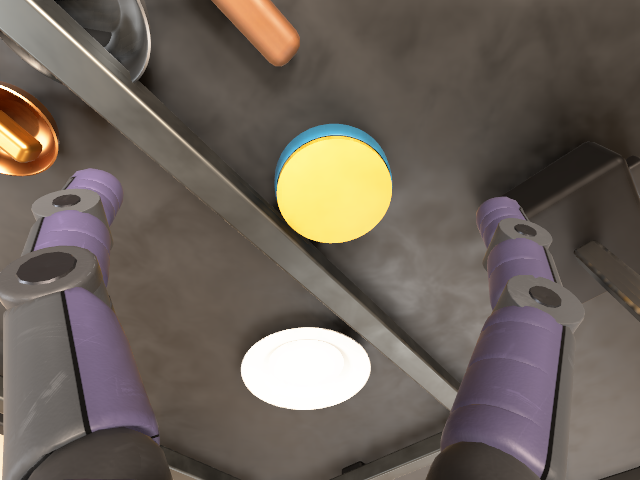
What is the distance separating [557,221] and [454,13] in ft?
0.678

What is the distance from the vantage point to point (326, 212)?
1.102 feet

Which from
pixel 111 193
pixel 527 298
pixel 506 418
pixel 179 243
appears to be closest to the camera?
pixel 506 418

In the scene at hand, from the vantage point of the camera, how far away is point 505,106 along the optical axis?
326 millimetres

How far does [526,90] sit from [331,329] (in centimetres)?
34.3

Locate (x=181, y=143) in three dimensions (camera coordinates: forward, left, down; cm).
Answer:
(29.0, 11.2, -7.8)

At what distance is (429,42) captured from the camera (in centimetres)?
29.5

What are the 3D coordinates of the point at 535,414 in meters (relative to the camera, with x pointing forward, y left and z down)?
(0.061, -0.037, 0.030)

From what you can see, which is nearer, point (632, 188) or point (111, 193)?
point (111, 193)

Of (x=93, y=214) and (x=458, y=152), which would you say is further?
(x=458, y=152)

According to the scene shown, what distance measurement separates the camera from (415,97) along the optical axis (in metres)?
0.318

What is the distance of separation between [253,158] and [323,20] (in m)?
0.131

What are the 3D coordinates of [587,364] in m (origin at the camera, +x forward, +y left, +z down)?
(0.546, -0.407, 0.189)

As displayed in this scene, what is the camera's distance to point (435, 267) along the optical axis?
1.403ft

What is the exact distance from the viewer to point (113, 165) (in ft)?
1.120

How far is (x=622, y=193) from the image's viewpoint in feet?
1.063

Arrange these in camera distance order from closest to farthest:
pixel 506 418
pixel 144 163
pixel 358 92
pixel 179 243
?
pixel 506 418 < pixel 358 92 < pixel 144 163 < pixel 179 243

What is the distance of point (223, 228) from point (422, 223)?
216mm

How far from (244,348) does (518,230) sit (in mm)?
441

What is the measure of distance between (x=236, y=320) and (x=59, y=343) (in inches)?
16.25

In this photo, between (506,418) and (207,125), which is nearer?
(506,418)

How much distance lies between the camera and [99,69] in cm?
25.8

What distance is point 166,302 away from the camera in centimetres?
44.1
